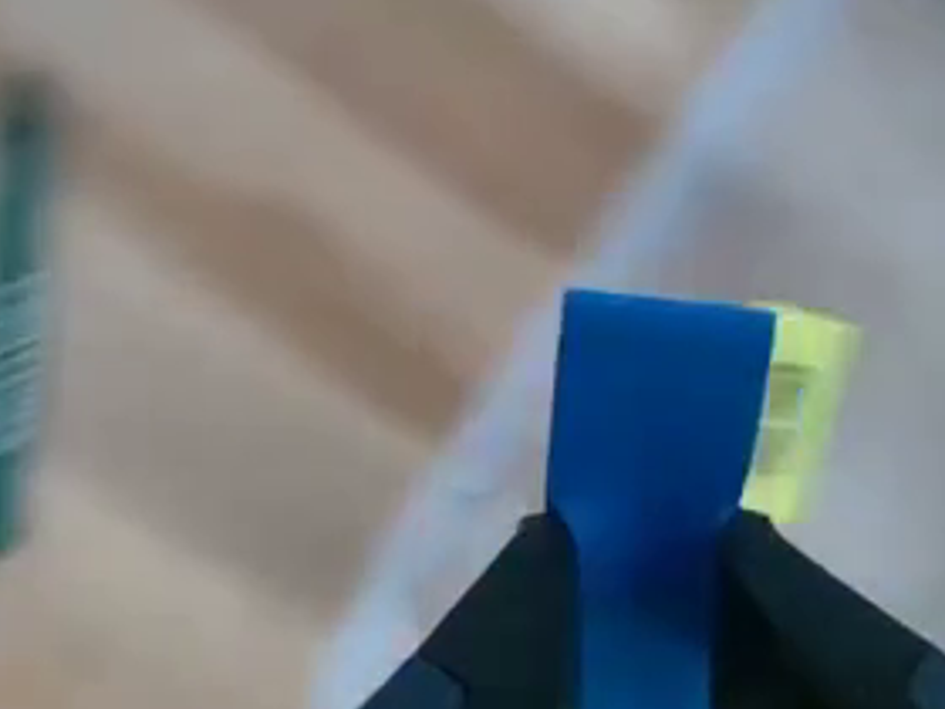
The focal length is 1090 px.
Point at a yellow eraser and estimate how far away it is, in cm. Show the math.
Position in the image: (815, 339)
Opposite edges: (793, 522), (809, 310)
Span in the image = sqrt((809 - 793)**2 + (522 - 310)**2) = 213 px
Real span ~ 4.4 cm
Depth = focal length * real span / span in the image = 1090 * 4.4 / 213 = 22.5 cm
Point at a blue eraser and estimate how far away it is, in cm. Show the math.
Position in the image: (656, 356)
Opposite edges: (546, 500), (728, 518)
Span in the image = sqrt((728 - 546)**2 + (518 - 500)**2) = 183 px
Real span ~ 1.7 cm
Depth = focal length * real span / span in the image = 1090 * 1.7 / 183 = 10.1 cm
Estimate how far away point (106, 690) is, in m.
0.209
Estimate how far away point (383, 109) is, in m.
0.207
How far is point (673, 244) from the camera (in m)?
0.219
